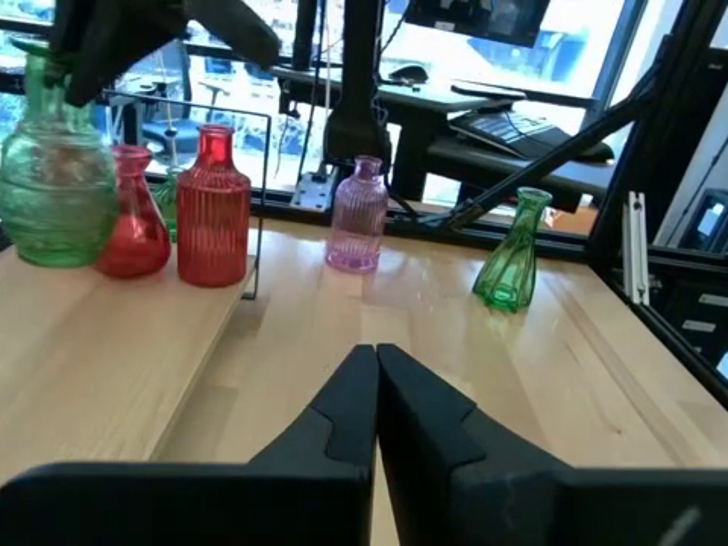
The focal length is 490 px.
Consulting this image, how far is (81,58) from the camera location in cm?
26.7

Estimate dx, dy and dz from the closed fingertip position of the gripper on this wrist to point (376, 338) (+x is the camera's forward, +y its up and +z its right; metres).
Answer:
(0.347, -0.041, 0.009)

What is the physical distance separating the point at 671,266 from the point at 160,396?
2.279 feet

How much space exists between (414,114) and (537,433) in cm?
73.6

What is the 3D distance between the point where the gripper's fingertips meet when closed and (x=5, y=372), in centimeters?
27.2

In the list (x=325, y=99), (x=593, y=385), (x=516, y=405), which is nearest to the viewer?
(x=516, y=405)

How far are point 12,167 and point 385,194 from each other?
1.213ft

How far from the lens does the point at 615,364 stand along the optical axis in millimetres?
490

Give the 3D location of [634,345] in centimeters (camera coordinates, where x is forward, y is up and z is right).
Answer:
(53.2, -7.5, 28.1)

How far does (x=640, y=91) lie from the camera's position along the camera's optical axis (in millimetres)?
603

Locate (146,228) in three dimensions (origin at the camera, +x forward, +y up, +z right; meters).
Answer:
(0.381, 0.036, -0.175)

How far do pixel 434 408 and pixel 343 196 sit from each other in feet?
1.605

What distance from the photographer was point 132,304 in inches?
14.16

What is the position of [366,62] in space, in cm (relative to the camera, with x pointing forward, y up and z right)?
(57.3, 24.4, 0.1)

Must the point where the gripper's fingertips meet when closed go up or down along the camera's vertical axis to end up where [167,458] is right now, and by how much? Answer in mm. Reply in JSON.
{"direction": "down", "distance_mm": 94}

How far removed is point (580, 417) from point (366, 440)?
1.297 feet

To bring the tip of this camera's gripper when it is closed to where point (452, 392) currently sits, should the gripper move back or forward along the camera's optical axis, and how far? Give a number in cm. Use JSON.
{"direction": "back", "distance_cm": 2.8}

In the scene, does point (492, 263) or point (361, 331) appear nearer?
point (361, 331)

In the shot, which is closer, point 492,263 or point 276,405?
point 276,405

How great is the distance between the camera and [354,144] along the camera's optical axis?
0.618 metres

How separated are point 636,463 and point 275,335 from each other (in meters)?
0.296

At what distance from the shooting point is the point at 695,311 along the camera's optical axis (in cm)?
73.2

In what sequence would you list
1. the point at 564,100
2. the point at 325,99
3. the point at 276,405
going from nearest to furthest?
the point at 276,405
the point at 325,99
the point at 564,100

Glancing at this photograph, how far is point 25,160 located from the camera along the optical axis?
275 mm

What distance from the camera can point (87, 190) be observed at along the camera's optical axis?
0.287m

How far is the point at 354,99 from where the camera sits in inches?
23.44

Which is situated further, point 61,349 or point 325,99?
point 325,99
